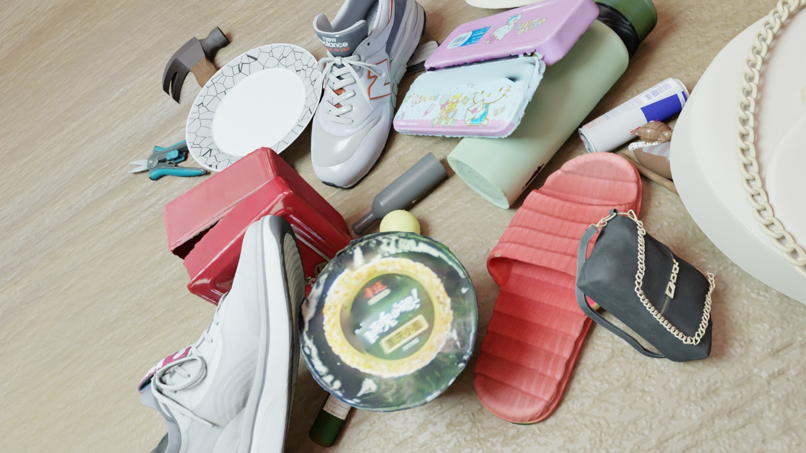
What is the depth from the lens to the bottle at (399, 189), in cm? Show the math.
Edge pixels: (354, 232), (441, 163)
Physical span across the view ≈ 11.5 cm
Span in the image = √((441 − 354)² + (232 − 163)²) = 111 px
Focal length ≈ 580 px
Depth = focal length × physical span ÷ span in the image = 580 × 11.5 ÷ 111 = 60.1 cm
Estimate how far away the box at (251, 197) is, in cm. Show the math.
Edge pixels: (187, 288), (330, 204)
Physical span across the view ≈ 16.0 cm
Span in the image = √((330 − 187)² + (288 − 204)²) = 166 px
Depth = focal length × physical span ÷ span in the image = 580 × 16.0 ÷ 166 = 55.9 cm
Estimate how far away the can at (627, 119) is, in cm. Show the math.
Edge pixels: (584, 145), (686, 88)
Physical span across the view ≈ 10.7 cm
Span in the image = √((686 − 584)² + (145 − 88)²) = 117 px
Depth = focal length × physical span ÷ span in the image = 580 × 10.7 ÷ 117 = 53.0 cm
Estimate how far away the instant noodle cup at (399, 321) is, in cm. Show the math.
Edge pixels: (391, 231), (391, 411)
Physical span across the view ≈ 14.9 cm
Span in the image = 411 − 231 = 180 px
Depth = focal length × physical span ÷ span in the image = 580 × 14.9 ÷ 180 = 48.0 cm
